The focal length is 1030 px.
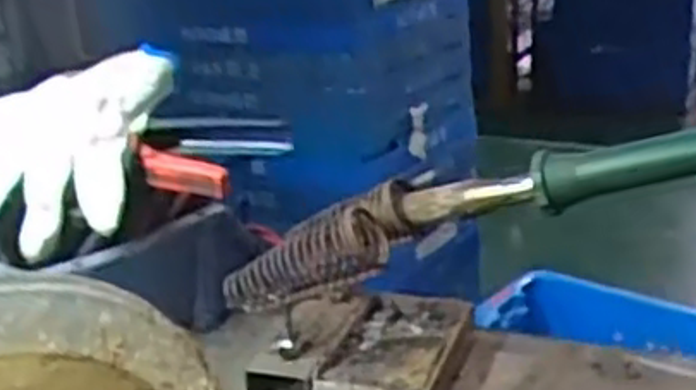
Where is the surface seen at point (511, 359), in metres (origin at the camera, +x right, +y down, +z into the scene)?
(0.095, 0.096, 0.598)

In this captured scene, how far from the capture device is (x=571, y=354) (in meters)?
0.593

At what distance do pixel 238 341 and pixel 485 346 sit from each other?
0.155m

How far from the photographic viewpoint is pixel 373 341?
2.000 ft

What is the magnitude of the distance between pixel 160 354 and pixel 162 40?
162.7 centimetres

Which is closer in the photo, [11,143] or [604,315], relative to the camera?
[11,143]

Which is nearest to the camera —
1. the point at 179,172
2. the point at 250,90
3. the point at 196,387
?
the point at 196,387

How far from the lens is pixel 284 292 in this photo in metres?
0.552

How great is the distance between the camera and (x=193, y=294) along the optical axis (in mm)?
634

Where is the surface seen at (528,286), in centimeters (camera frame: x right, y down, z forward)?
(20.1, 10.1, 113.9)

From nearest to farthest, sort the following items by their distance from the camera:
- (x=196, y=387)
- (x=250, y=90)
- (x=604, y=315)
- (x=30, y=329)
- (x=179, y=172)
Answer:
(x=30, y=329), (x=196, y=387), (x=179, y=172), (x=604, y=315), (x=250, y=90)

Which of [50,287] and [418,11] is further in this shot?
[418,11]

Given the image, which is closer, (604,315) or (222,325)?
(222,325)

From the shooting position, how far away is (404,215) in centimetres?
57.4

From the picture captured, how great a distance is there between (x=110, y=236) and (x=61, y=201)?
0.041m

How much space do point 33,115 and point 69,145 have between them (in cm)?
4.5

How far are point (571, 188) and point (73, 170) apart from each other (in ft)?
0.902

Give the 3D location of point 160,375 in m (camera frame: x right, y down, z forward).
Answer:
(-0.055, 0.053, 0.303)

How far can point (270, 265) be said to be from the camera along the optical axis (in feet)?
1.809

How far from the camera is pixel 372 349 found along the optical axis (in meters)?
0.583

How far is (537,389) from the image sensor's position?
55.6cm

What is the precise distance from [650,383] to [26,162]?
0.375 m

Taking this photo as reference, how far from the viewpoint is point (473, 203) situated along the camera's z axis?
0.563 m
